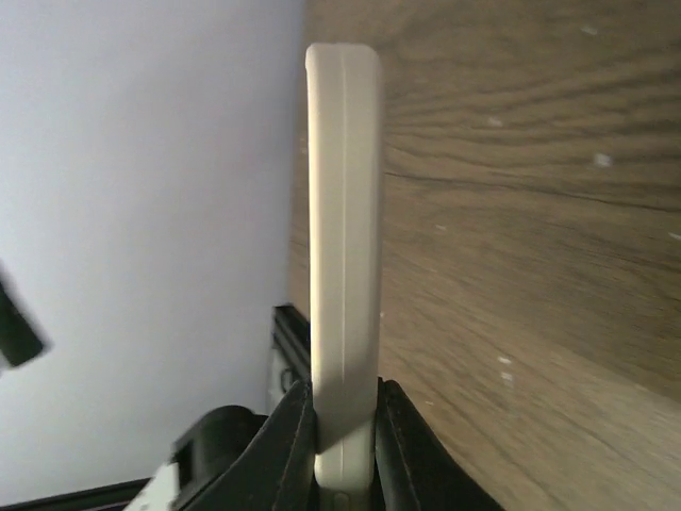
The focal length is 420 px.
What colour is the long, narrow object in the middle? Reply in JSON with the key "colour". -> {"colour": "cream"}
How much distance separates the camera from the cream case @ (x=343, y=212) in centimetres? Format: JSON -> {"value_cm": 6.5}
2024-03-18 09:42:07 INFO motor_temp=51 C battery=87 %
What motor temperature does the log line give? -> The log line gives a motor temperature of 51 C.
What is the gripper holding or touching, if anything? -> A long, narrow cream object
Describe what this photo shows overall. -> A wrist or gripper camera looks over a brown surface with a wood grain pattern and some small pale specks on it. In the middle, a long, narrow object stands out between black gripper fingers. A plain, pale area fills the left side, with some dark, blurry parts near the edge.
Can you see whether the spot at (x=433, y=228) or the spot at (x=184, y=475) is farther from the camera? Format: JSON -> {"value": "spot at (x=184, y=475)"}
